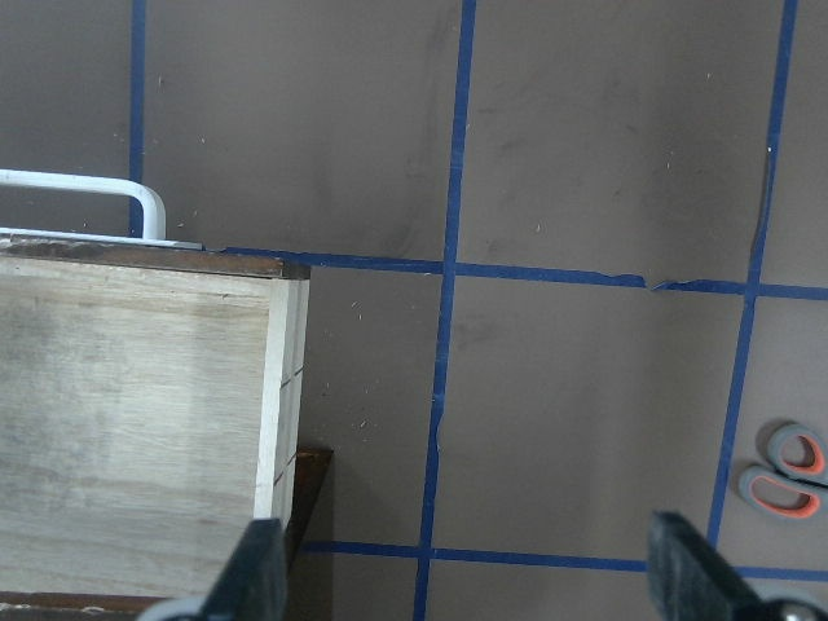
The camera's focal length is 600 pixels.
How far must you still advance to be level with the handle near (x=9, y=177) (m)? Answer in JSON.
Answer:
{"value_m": 0.17}
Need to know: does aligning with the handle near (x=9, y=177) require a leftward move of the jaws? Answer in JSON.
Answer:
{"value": true}
